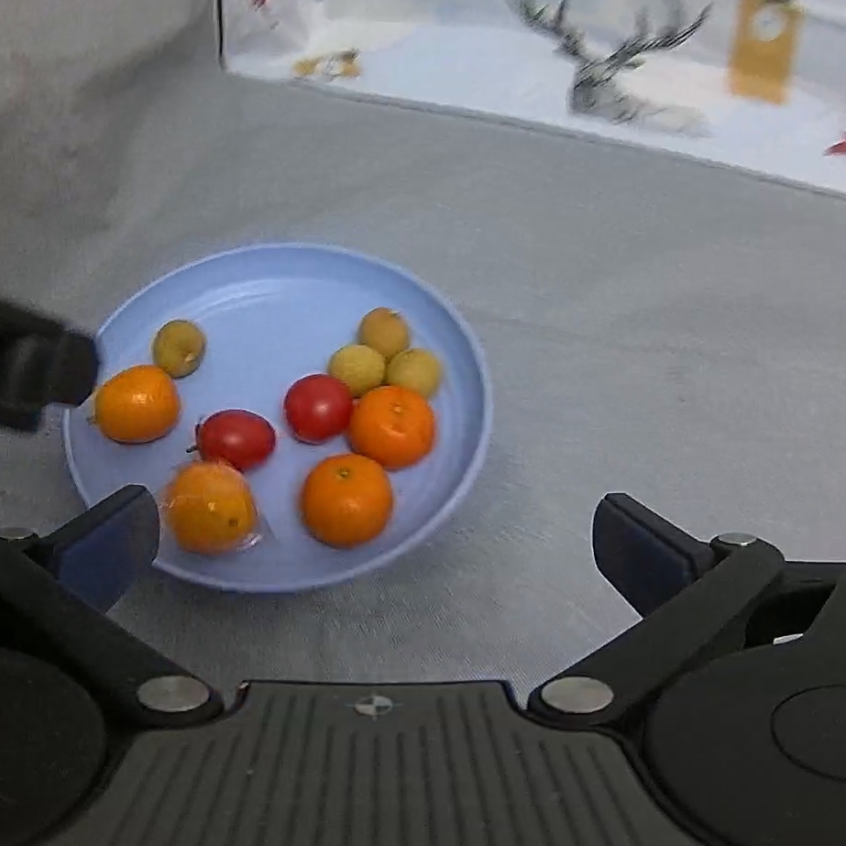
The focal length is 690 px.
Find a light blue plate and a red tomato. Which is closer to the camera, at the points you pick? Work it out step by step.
Light blue plate: pixel (273, 309), depth: about 35.6 cm
Red tomato: pixel (319, 404), depth: about 29.5 cm
Compare the depths: 29.5 < 35.6
Answer: red tomato
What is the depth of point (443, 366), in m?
0.321
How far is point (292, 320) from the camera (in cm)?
35.2
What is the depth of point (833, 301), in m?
0.364
